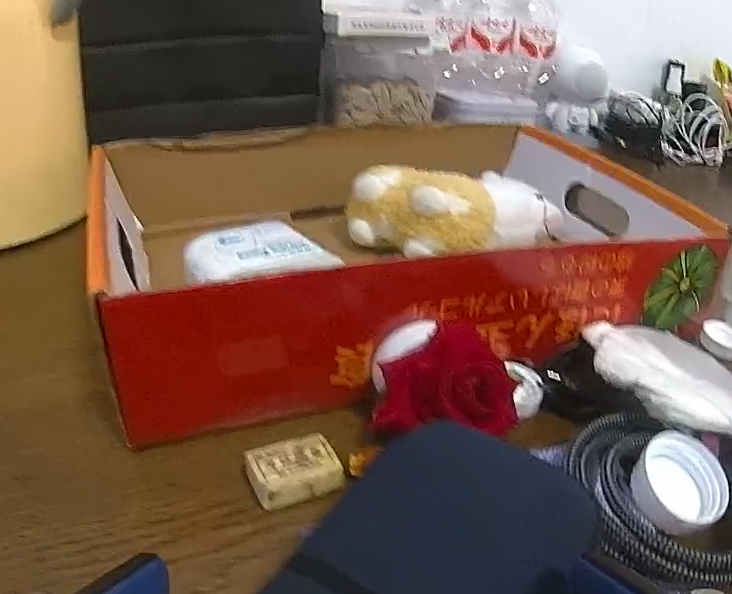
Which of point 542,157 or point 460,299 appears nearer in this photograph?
point 460,299

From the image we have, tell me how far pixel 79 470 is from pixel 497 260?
193 mm

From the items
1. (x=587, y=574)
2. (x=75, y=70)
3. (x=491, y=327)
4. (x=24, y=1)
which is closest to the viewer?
(x=587, y=574)

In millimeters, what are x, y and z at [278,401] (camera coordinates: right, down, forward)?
(-36, 43, 256)

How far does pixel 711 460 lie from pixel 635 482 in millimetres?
43

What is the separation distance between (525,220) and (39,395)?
0.300m

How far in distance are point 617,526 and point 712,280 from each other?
199 millimetres

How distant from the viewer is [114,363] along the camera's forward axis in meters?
0.218

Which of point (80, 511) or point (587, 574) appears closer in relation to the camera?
point (587, 574)

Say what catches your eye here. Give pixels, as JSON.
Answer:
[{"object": "navy pouch", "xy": [417, 583]}]

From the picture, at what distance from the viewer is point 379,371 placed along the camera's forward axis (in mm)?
259

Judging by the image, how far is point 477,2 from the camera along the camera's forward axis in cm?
70.4

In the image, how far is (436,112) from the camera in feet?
2.229

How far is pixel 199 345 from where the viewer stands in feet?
0.747

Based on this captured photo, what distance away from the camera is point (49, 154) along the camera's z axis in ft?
1.377

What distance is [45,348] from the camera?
0.307 m

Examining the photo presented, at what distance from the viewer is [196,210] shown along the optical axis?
440 mm

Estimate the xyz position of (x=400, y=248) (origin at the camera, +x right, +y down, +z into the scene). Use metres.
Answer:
(0.021, -0.031, 0.398)
